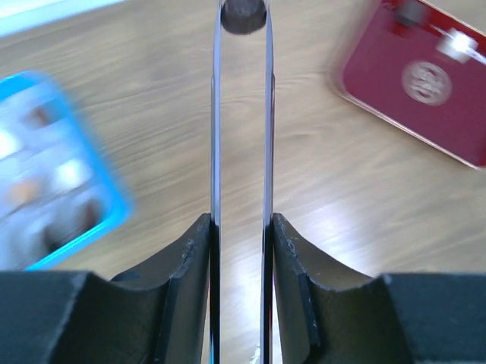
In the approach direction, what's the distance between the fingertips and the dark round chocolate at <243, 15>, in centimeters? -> 8.5 centimeters.
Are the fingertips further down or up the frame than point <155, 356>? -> Up.
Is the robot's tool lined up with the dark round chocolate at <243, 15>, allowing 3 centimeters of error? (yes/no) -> No.
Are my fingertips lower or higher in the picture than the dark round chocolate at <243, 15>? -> Lower.
